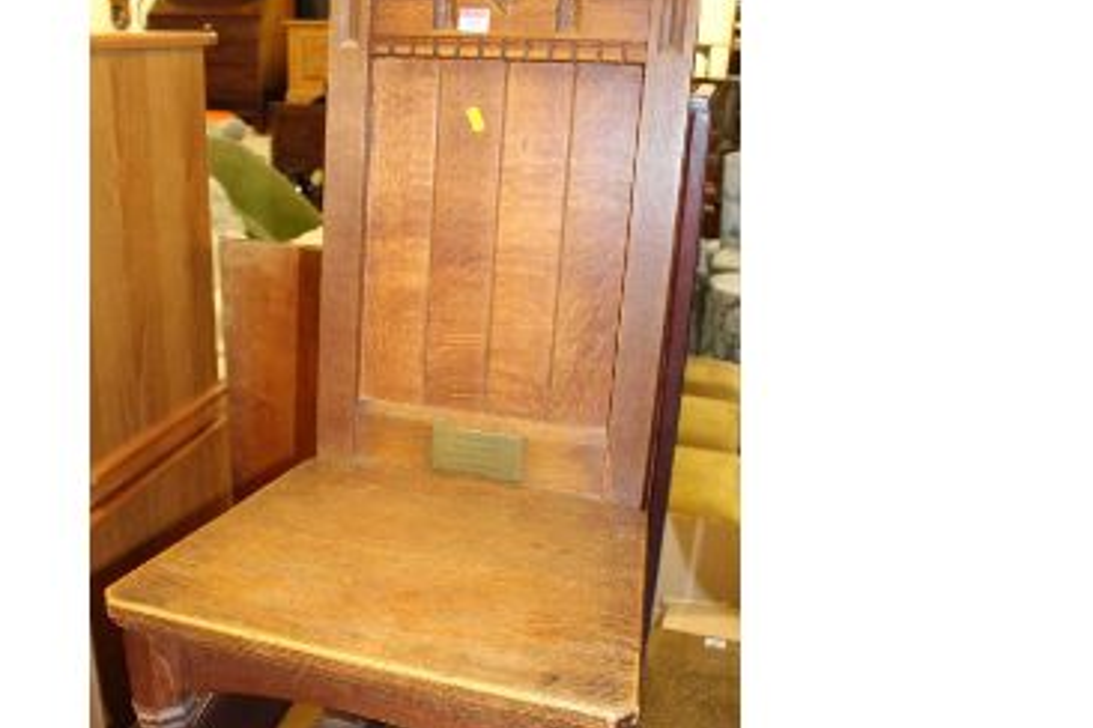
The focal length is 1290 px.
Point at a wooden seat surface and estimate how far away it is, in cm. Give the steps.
Position in the image: (419, 592)
Endpoints: (120, 580), (640, 616)
Size in the image = sqrt((640 - 120)^2 + (616 - 580)^2) = 521 px
Actual size: about 49.3 cm
Distance from the camera = focal length * actual size / size in the image = 1290 * 49.3 / 521 = 122.1 cm
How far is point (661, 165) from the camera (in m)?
1.358
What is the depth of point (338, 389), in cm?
151.1
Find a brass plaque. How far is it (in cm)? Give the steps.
Position in the image: (476, 452)
Endpoints: (431, 443), (524, 460)
Size in the image = sqrt((524 - 431)^2 + (460 - 443)^2) = 95 px
Actual size: about 10.7 cm
Distance from the camera = focal length * actual size / size in the image = 1290 * 10.7 / 95 = 145.3 cm
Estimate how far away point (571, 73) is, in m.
1.367
